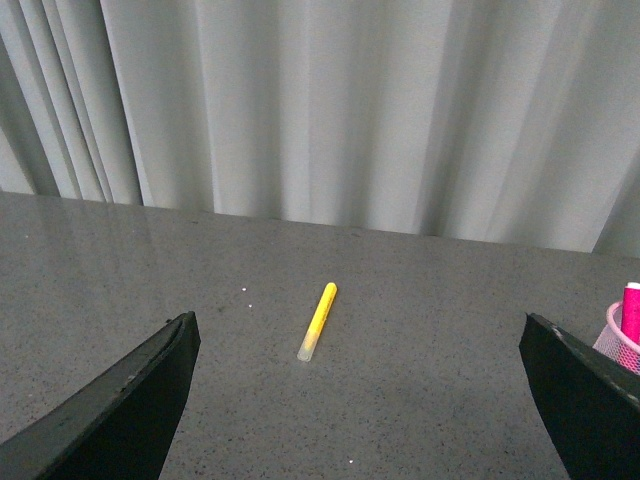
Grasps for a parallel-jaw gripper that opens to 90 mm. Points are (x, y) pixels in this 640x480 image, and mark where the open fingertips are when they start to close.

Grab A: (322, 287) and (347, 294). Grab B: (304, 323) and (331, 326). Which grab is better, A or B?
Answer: B

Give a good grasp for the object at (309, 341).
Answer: [[308, 312], [335, 319]]

